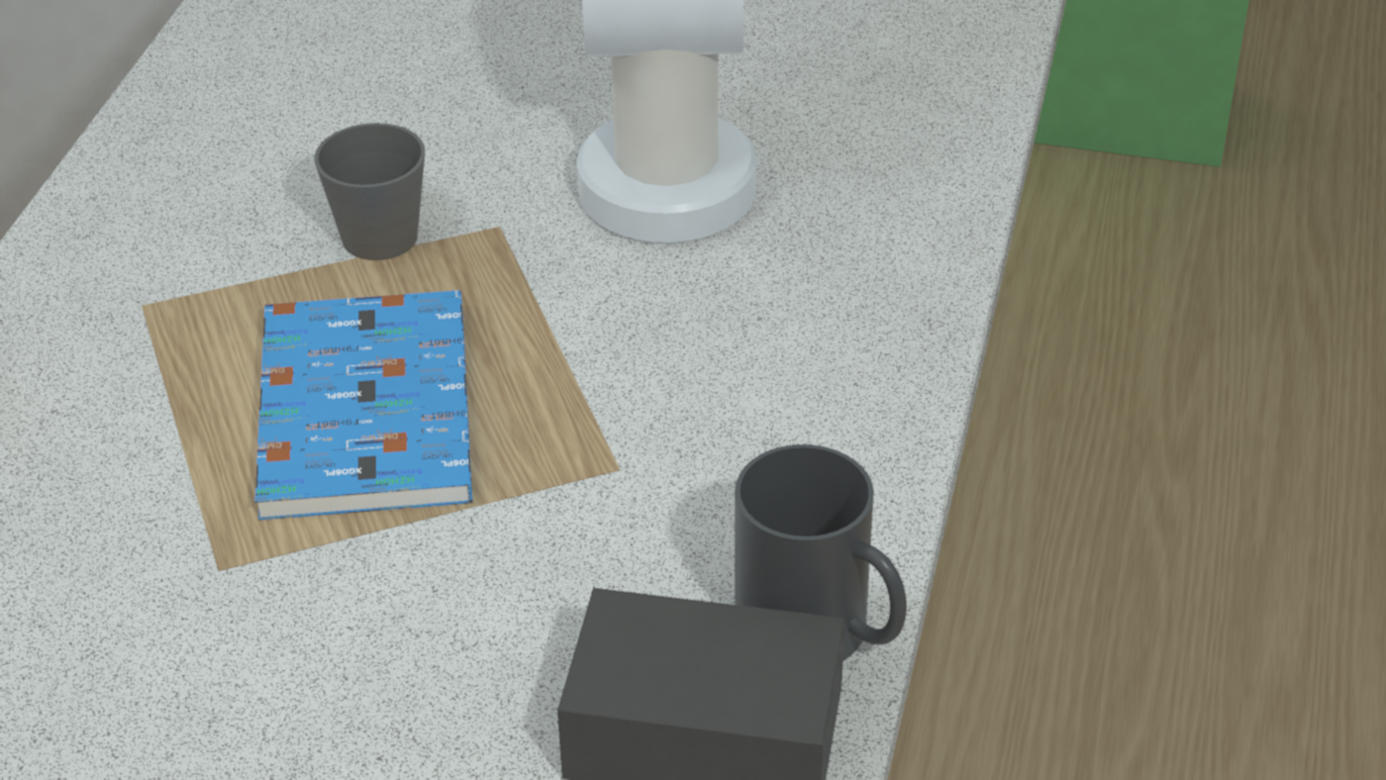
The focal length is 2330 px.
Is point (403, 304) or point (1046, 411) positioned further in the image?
point (1046, 411)

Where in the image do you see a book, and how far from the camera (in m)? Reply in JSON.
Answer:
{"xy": [363, 406], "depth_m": 1.577}

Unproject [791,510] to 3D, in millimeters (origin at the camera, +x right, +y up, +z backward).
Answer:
(61, -74, -1435)

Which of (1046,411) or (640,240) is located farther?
(1046,411)

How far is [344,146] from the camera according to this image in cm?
172.4

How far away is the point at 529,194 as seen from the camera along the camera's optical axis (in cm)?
178.6

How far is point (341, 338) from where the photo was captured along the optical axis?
1.63 meters

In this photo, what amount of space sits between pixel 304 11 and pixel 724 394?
2.003 ft

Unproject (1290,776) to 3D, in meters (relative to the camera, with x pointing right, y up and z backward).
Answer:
(0.653, -0.422, -2.549)

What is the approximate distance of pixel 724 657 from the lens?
1.34m

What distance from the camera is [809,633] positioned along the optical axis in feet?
4.45

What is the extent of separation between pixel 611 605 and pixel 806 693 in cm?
13.2

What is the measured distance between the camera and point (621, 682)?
133.0 centimetres

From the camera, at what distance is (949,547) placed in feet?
9.25

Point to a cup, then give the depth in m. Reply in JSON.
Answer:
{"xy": [373, 187], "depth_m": 1.667}

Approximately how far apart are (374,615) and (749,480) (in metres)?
0.26

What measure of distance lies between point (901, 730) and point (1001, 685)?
135 mm

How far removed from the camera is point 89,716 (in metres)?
1.40

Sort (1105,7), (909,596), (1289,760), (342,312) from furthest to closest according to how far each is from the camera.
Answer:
(1105,7) > (1289,760) > (342,312) > (909,596)
